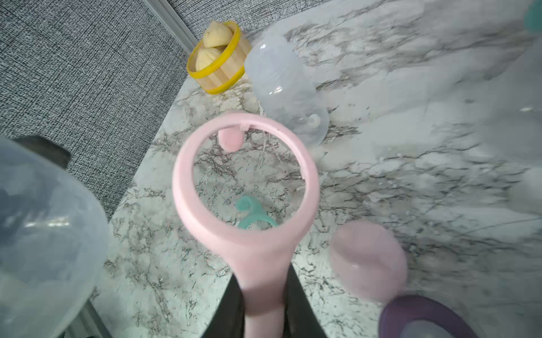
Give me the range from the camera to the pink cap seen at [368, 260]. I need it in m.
0.156 metres

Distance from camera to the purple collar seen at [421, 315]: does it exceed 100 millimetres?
yep

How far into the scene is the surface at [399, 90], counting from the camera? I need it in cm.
25.5 centimetres

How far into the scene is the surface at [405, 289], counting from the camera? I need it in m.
0.174 metres

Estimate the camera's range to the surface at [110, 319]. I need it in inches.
13.4 inches

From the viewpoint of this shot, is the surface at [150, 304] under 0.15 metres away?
nope

